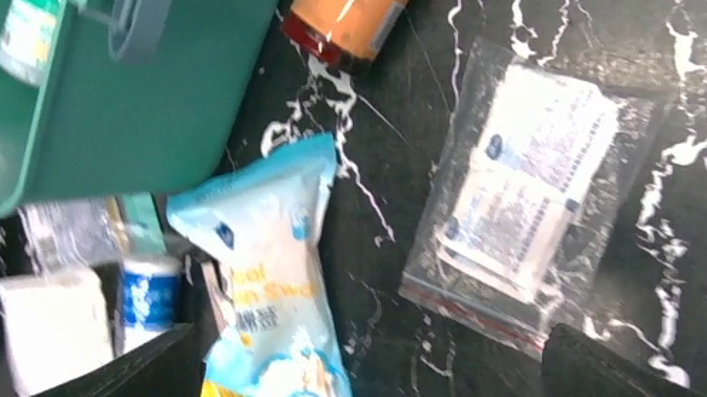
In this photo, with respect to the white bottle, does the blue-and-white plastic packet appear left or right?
Right.
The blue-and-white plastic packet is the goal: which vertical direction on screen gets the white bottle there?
Down.
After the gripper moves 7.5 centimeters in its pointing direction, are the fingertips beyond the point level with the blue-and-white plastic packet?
No.
